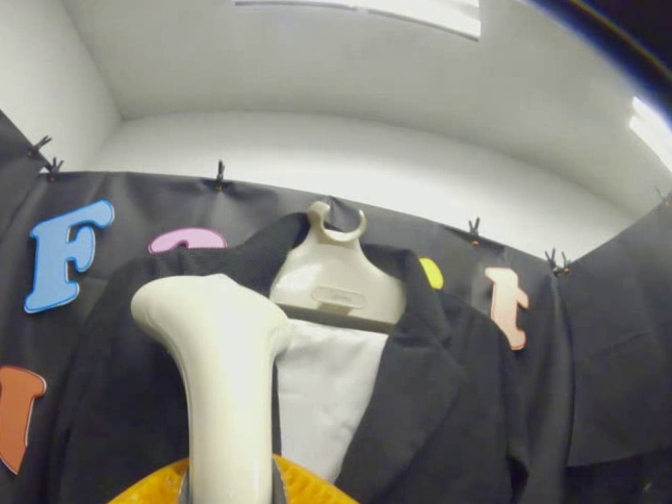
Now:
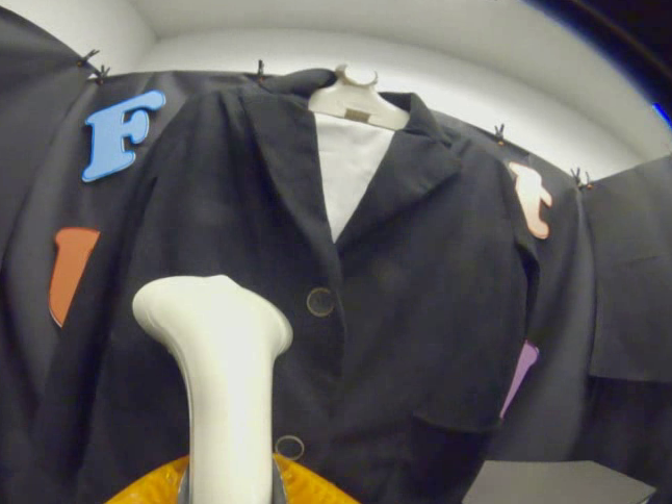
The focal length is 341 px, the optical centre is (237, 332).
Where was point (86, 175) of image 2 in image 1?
[28, 304]
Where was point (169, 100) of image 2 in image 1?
[118, 216]
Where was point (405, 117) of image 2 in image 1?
[397, 292]
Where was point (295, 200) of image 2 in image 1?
hidden
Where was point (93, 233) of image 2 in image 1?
[36, 378]
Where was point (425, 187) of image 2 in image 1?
[421, 444]
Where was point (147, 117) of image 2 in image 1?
[93, 236]
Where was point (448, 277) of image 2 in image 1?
out of view
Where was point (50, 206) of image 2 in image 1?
out of view
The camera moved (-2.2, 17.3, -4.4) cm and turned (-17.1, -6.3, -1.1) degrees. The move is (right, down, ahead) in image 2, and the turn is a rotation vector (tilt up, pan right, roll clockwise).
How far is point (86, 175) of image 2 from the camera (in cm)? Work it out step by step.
In image 1: (28, 304)
Lens distortion: too large to triangulate
Estimated depth ~ 76.2 cm
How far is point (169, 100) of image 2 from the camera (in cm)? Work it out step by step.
In image 1: (118, 216)
Lens distortion: too large to triangulate
Estimated depth ~ 76.7 cm
